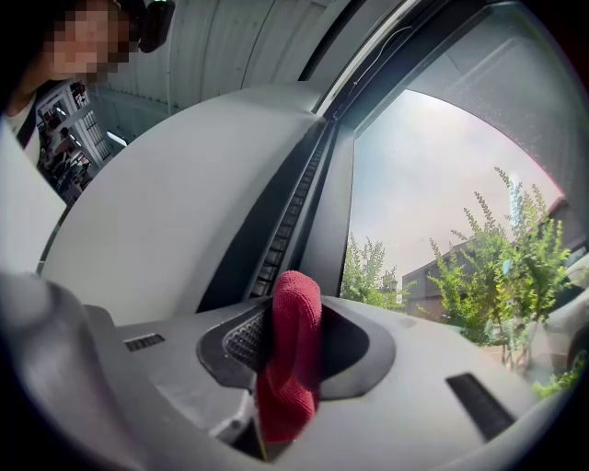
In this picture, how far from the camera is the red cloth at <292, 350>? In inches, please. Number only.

3.0

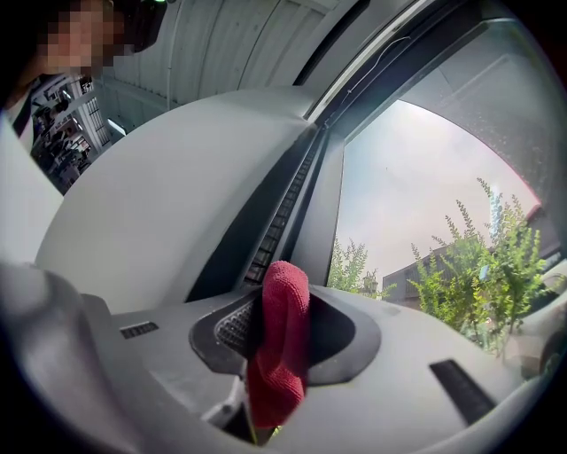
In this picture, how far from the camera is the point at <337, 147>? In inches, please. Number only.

12.0

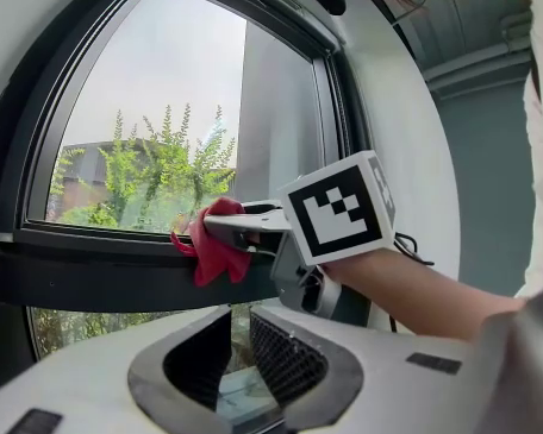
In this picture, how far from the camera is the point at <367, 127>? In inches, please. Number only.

21.1

